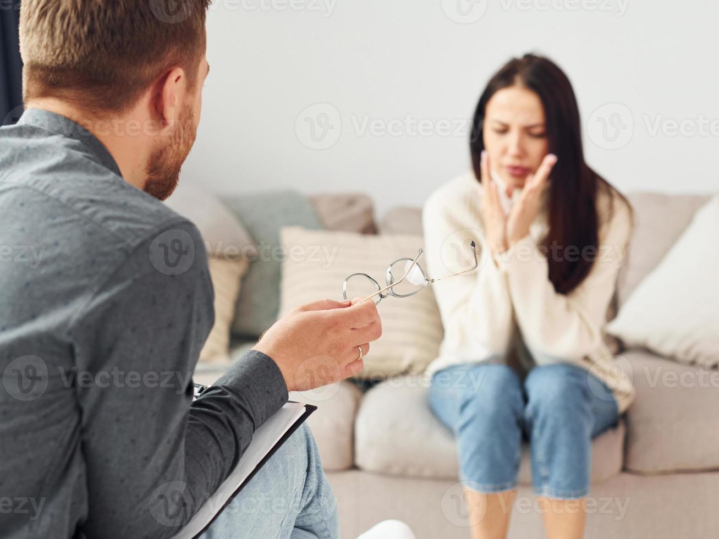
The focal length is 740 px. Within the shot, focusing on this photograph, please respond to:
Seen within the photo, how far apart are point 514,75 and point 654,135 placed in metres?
0.98

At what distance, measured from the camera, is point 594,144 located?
259 centimetres

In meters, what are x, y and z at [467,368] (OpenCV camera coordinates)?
(0.25, 0.23, 1.70)

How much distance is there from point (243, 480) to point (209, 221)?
143cm

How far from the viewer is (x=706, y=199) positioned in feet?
7.34

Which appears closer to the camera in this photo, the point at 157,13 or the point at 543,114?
the point at 157,13

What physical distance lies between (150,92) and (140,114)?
0.03m

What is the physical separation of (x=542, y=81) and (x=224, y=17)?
4.54ft

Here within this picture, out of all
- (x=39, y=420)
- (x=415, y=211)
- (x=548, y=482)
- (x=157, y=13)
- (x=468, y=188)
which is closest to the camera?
(x=39, y=420)

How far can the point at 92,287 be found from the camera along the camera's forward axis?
24.2 inches

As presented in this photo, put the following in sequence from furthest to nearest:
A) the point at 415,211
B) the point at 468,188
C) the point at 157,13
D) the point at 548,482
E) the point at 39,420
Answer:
1. the point at 415,211
2. the point at 468,188
3. the point at 548,482
4. the point at 157,13
5. the point at 39,420

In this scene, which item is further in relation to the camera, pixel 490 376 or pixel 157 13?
pixel 490 376

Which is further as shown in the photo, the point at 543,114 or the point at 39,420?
the point at 543,114

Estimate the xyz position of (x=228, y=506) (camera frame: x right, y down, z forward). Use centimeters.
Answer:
(-15, 26, 82)

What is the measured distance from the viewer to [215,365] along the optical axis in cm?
192

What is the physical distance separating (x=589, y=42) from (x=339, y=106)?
0.90m

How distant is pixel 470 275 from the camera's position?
1.80 metres

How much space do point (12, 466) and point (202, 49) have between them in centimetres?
49

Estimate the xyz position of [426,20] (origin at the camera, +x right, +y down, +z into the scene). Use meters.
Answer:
(0.24, -0.88, 2.60)

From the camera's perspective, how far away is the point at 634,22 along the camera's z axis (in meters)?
2.49

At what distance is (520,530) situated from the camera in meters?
1.68

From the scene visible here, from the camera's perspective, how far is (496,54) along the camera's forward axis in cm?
259

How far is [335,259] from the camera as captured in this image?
213 centimetres
